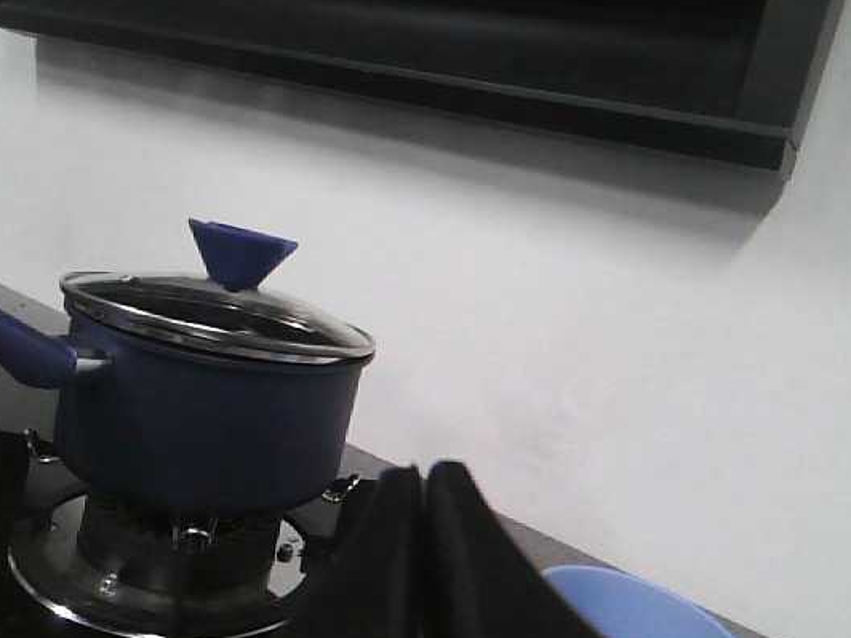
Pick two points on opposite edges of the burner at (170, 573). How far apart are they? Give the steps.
Real size ≈ 15.0 cm
Endpoints: (8, 552), (294, 590)
Size in the image = √((294 - 8)² + (590 - 552)²) = 289 px
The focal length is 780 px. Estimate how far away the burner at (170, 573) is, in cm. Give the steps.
Depth = focal length · real size / size in the image = 780 · 15.0 / 289 = 40.5 cm
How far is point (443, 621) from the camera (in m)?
0.084
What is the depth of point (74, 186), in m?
0.925
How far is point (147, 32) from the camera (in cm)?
77.3
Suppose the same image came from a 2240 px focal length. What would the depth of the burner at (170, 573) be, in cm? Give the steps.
Depth = focal length · real size / size in the image = 2240 · 15.0 / 289 = 116.3 cm
